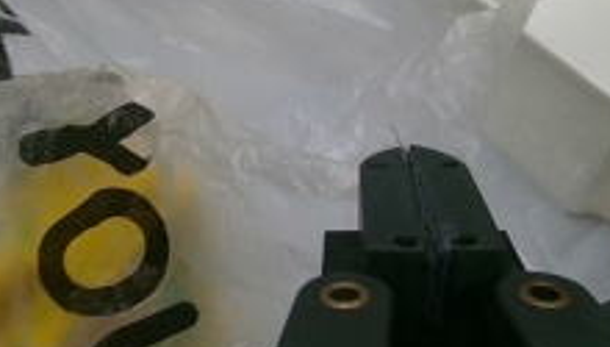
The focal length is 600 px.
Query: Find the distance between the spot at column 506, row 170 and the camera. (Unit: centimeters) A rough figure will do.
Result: 30cm
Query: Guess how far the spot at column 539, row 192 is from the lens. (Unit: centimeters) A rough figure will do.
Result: 29cm
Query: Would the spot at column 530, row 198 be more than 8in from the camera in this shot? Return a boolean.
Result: true
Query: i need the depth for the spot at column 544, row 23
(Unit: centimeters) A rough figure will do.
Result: 39cm
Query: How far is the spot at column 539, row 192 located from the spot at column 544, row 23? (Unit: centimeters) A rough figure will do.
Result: 16cm
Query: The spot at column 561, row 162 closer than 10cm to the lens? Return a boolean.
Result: false
